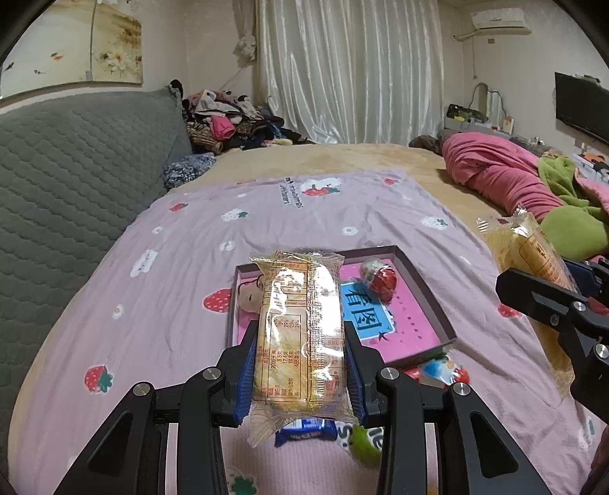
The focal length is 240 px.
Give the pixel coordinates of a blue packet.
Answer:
(307,427)

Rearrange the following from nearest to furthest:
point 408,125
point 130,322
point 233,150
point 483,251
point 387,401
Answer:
point 387,401 → point 130,322 → point 483,251 → point 233,150 → point 408,125

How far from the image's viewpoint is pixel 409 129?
246.3 cm

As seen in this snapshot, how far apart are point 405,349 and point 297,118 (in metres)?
2.356

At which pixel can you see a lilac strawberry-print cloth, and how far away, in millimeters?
[189, 250], 503 millimeters

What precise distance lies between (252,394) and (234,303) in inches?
11.33

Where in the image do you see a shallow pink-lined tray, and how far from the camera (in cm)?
(366, 251), 44.3 cm

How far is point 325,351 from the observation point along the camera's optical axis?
0.095m

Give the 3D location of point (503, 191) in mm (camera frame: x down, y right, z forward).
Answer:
(-203, 670, 600)

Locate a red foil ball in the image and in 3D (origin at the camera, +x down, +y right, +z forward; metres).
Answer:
(384, 282), at (0.051, 0.120, 0.350)

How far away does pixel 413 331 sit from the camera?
1.025 feet

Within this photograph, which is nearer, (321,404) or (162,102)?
(321,404)

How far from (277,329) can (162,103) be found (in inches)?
62.26

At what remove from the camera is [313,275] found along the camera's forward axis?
12.1 centimetres

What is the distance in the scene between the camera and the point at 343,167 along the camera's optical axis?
3.270 feet

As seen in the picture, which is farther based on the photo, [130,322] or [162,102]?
[162,102]

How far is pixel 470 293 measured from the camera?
1.163ft

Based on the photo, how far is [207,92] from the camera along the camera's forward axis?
154.7cm

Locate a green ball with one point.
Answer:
(362, 443)

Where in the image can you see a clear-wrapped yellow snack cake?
(298, 309)

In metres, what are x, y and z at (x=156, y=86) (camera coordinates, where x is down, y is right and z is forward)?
(-1.232, -1.098, 1.268)

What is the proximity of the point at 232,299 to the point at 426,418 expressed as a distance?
335mm

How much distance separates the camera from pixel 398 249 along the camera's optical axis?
0.434m
